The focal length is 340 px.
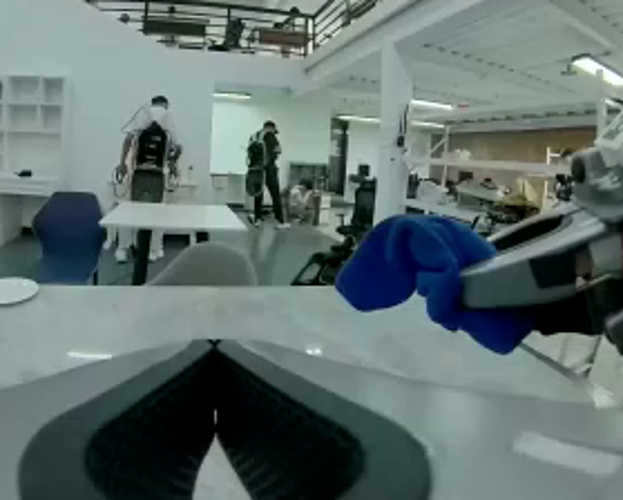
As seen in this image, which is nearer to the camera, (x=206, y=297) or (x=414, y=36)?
(x=206, y=297)

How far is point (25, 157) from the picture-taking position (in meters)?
2.715

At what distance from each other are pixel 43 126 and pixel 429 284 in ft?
13.308

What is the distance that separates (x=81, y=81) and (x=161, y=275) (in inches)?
128.31

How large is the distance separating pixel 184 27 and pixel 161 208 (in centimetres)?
439.5

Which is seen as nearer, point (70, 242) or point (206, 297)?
point (206, 297)

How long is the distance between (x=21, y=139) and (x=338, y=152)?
18.207ft

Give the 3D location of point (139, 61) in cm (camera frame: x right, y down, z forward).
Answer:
(-186.1, -210.7, 303.7)

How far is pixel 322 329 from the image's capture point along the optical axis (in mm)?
771

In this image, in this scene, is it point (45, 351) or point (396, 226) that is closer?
point (396, 226)

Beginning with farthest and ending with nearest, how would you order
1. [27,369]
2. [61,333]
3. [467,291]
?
[61,333] > [27,369] > [467,291]

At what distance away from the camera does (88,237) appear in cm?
166.6

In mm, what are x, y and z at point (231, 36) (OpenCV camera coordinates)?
(-1234, -3634, 4903)

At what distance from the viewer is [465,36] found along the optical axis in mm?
3050

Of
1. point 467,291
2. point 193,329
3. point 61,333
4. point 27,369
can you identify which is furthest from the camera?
point 193,329

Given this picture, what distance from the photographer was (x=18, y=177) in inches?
97.71

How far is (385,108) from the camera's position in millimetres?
3409

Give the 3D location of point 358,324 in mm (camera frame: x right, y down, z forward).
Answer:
(110, 173, 807)

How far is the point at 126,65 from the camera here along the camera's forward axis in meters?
2.977

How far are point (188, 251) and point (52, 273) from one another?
102.0 cm

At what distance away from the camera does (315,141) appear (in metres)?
6.417

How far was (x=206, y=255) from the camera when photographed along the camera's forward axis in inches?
41.11

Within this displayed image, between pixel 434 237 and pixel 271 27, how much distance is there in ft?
20.674
